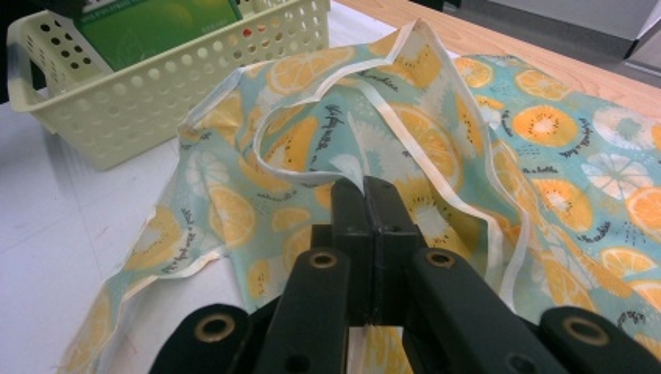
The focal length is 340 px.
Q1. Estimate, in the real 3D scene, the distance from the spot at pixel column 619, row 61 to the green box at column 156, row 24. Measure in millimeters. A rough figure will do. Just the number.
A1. 1726

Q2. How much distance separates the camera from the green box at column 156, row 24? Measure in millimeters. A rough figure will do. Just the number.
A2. 304

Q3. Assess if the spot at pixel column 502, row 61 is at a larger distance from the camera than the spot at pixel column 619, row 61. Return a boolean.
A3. False

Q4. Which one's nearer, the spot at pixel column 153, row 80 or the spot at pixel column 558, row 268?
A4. spot at pixel column 558, row 268

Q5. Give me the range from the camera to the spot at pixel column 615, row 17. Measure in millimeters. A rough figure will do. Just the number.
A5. 1309

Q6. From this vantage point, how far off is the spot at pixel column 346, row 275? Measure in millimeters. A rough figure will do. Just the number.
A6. 69

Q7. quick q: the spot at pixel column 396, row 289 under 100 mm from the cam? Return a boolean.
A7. True

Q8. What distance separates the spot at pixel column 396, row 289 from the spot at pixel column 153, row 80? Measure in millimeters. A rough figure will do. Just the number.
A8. 293

